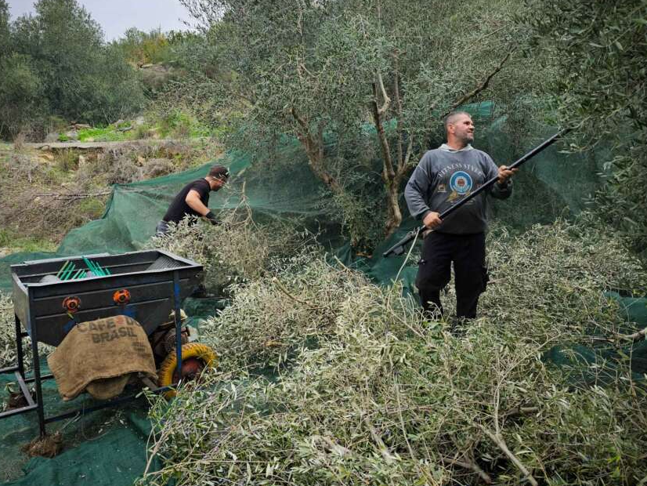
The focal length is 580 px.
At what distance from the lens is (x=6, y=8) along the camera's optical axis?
17325mm

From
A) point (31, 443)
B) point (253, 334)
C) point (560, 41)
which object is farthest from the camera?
point (253, 334)

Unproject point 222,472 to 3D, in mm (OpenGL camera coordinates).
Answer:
(-470, -1069, -2719)

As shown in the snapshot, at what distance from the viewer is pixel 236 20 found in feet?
22.4

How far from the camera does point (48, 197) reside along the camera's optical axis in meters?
11.2

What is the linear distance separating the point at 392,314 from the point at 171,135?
11.9 meters

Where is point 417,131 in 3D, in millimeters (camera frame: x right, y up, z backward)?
(1066, 1261, -6536)

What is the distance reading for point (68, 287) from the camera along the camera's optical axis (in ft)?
11.7

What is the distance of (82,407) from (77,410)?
14.5 inches

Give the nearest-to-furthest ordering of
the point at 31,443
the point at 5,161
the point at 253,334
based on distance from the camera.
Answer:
the point at 31,443 < the point at 253,334 < the point at 5,161

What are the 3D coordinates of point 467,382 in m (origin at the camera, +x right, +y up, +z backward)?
(0.69, -0.66, -2.79)

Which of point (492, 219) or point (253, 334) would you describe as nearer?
point (253, 334)

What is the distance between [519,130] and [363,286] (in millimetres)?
3430

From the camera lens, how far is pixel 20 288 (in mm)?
3738

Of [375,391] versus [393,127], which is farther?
[393,127]

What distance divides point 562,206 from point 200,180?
4.13 metres

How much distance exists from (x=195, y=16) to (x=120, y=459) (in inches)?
222

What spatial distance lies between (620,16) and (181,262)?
3246mm

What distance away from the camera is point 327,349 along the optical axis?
3.15 meters

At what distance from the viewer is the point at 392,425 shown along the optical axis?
2.52 metres

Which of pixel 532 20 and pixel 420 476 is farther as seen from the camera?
pixel 532 20

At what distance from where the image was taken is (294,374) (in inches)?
126

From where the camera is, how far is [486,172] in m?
4.40
